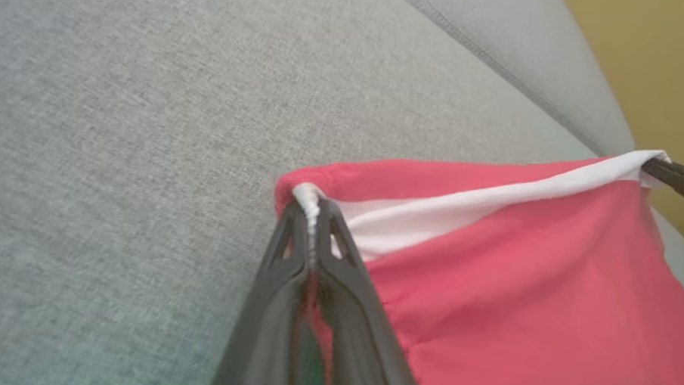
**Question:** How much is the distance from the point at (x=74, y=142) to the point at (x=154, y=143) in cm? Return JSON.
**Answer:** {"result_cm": 2.3}

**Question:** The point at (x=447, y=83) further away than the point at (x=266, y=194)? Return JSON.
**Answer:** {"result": true}

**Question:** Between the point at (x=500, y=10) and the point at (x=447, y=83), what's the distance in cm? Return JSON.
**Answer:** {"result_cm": 39.6}

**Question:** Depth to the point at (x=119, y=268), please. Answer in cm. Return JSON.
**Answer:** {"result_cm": 9.5}

